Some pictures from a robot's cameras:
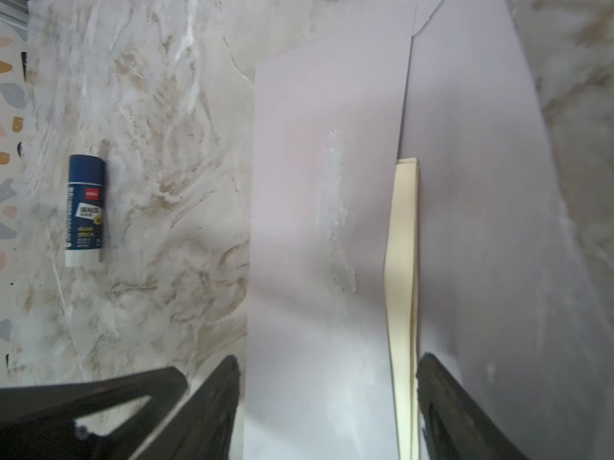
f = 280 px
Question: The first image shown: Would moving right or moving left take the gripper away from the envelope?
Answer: left

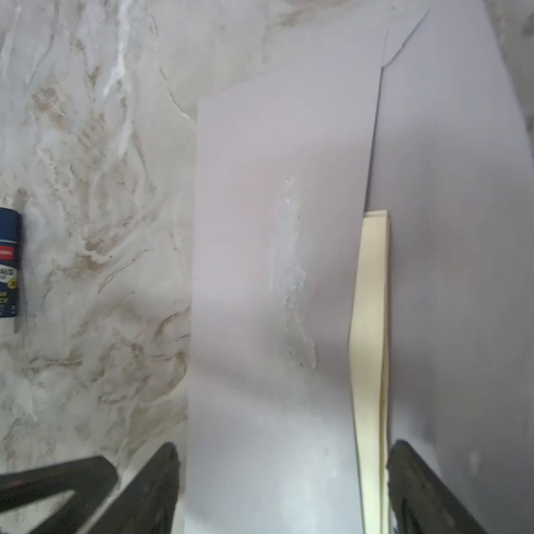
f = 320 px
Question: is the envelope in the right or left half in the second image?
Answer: right

